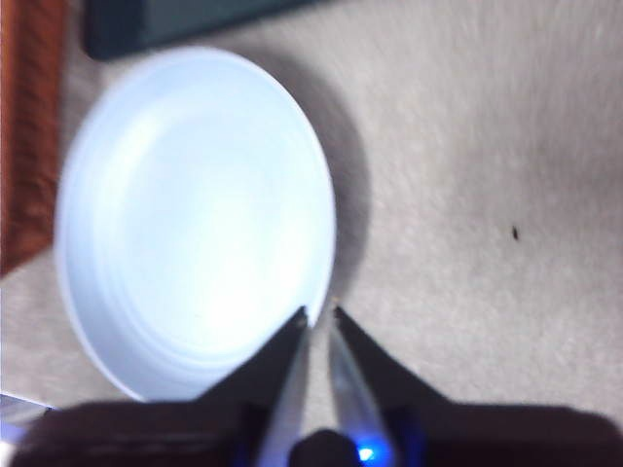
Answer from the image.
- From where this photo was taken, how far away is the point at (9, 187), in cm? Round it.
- Approximately 27 cm
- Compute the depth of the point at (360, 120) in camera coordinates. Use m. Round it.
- Approximately 0.22 m
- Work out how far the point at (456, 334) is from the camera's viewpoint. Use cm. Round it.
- Approximately 20 cm
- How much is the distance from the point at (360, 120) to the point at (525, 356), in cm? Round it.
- Approximately 13 cm
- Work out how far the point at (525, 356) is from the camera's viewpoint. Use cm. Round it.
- Approximately 19 cm
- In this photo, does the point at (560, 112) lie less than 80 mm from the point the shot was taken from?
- Nope
